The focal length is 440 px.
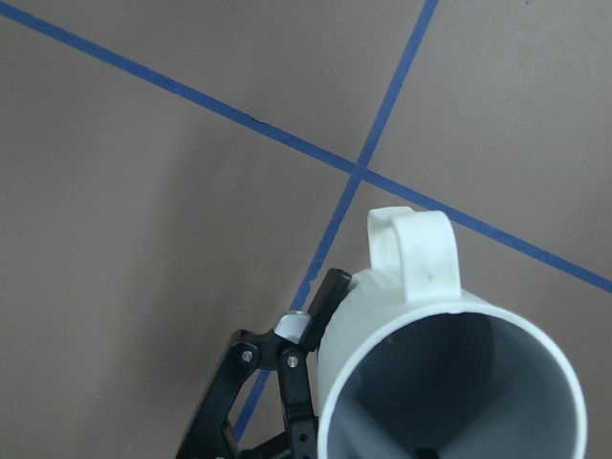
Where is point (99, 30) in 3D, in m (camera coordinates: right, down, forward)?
(-0.168, -0.165, 0.362)

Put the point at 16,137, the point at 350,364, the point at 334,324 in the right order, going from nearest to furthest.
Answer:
the point at 350,364, the point at 334,324, the point at 16,137

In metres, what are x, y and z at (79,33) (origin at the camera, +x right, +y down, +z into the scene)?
(-0.185, -0.162, 0.361)

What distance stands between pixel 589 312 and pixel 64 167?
468 millimetres

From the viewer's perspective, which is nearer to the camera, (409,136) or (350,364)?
(350,364)

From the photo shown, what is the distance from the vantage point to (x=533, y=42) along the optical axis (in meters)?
0.372

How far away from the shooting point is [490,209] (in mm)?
382

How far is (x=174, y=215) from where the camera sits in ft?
1.229

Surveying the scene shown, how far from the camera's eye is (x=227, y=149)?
1.220 feet

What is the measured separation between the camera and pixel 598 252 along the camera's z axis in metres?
0.387

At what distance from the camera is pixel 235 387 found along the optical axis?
193 mm

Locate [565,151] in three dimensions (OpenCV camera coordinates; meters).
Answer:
(0.222, -0.069, 0.380)

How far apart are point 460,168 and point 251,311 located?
216mm

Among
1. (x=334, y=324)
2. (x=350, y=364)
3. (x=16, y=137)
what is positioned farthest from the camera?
(x=16, y=137)

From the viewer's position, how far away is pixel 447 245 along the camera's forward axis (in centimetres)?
15.9

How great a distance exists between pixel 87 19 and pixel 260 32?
141mm

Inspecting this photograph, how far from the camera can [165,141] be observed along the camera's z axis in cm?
37.0

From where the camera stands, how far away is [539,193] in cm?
38.2

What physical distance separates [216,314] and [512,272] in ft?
0.847

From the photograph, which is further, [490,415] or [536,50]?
[536,50]

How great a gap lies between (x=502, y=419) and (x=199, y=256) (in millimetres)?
264

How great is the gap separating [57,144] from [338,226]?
0.243 m

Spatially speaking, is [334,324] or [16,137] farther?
[16,137]
